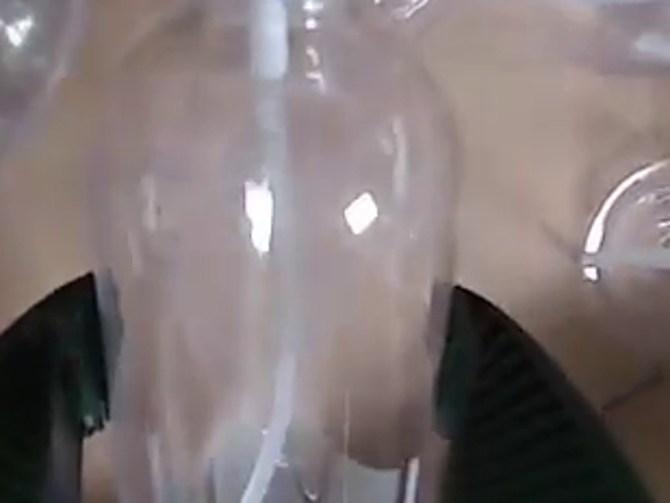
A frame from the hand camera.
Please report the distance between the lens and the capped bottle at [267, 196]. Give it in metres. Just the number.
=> 0.107
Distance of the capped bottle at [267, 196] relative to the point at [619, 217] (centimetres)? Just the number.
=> 10.2
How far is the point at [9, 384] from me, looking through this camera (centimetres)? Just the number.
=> 10.9
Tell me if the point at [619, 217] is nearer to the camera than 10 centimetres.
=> No
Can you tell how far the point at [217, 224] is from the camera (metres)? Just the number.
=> 0.109
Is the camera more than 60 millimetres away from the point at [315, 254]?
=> Yes
